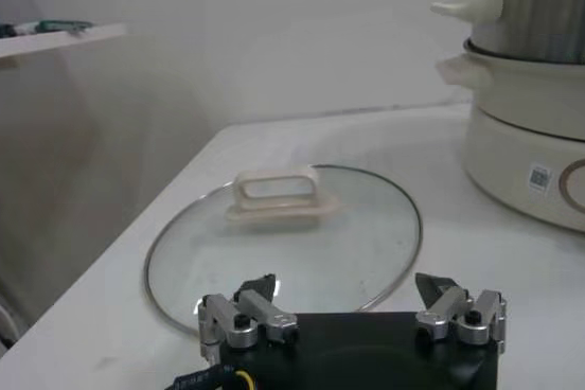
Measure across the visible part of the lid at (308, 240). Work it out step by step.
Actual size: about 28.0 cm
Endpoints: (145, 264), (421, 224)
Size in the image = sqrt((421 - 145)^2 + (264 - 224)^2) = 279 px
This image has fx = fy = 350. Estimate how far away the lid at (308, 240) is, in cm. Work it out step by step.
Distance from the camera = focal length * actual size / size in the image = 350 * 28.0 / 279 = 35.1 cm
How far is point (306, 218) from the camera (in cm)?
38.1
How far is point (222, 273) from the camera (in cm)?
32.4
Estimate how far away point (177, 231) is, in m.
0.391
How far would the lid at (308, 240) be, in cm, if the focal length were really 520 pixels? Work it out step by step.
Distance from the camera = focal length * actual size / size in the image = 520 * 28.0 / 279 = 52.2 cm
